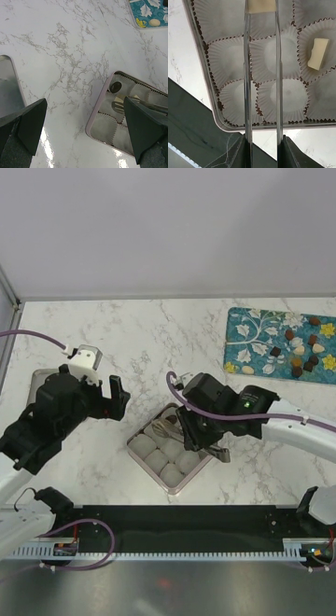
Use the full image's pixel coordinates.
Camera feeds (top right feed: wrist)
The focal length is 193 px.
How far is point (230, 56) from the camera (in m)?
0.263
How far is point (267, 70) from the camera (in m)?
0.239
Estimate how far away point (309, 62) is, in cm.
22.8
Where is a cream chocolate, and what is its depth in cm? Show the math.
Pixel: (319, 52)
Edge pixels: (312, 68), (322, 38)
Size in pixels = sqrt((322 - 312)^2 + (68 - 38)^2) = 32 px
True size: about 3.4 cm
Depth = focal length * true size / size in pixels = 193 * 3.4 / 32 = 20.5 cm
